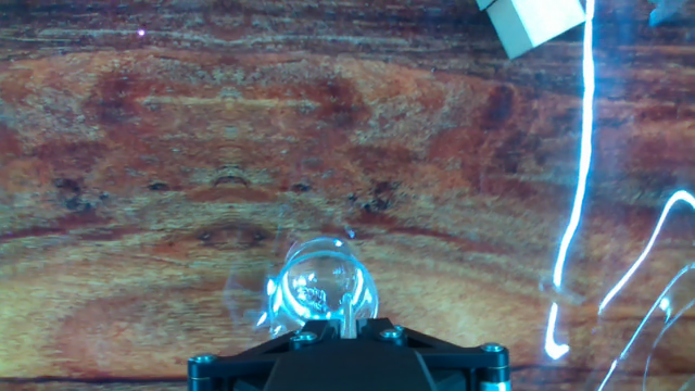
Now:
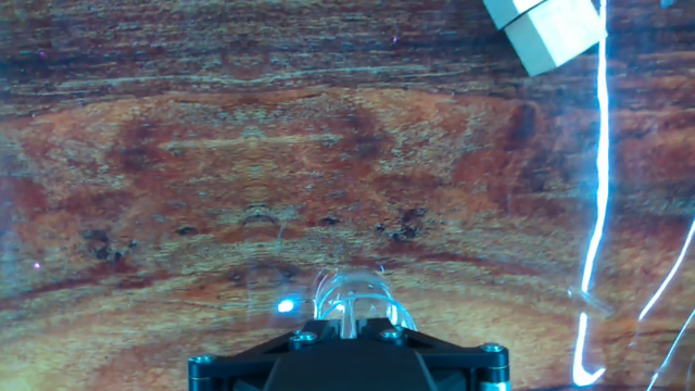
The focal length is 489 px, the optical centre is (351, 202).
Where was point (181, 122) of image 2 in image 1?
[160, 77]
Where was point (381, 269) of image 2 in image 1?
[351, 239]
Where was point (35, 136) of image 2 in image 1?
[12, 81]
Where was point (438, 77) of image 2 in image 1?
[418, 53]
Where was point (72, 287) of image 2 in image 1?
[40, 235]
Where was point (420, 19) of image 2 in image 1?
out of view
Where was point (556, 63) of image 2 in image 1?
[533, 44]
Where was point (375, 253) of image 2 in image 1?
[345, 222]
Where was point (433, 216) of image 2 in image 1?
[406, 190]
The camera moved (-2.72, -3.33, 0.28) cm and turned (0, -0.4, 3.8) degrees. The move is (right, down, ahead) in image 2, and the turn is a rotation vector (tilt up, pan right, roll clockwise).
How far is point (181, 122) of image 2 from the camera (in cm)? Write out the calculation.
In image 1: (160, 77)
Lens distortion: small
Corrected for the turn = (160, 77) rotated by (0, 0.4, -3.8) degrees = (156, 90)
Parallax in y = 90 - 122 = -32 px
Pixels from centre = 90 - 202 = -112 px
Depth = (focal length * move down - pixels from centre * move ahead) / parallax = (489 * (-3.33) - (-112) * 0.28) / (-32) = (-1628.37 - (-31.36)) / (-32) = -1597.01 / (-32) = 49.9 cm
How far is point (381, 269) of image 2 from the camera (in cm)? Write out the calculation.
In image 1: (351, 239)
Lens distortion: small
Corrected for the turn = (351, 239) rotated by (0, 0.4, -3.8) degrees = (357, 239)
Parallax in y = 239 - 269 = -30 px
Pixels from centre = 239 - 202 = 37 px
Depth = (focal length * move down - pixels from centre * move ahead) / parallax = (489 * (-3.33) - 37 * 0.28) / (-30) = (-1628.37 - 10.36) / (-30) = -1638.73 / (-30) = 54.6 cm
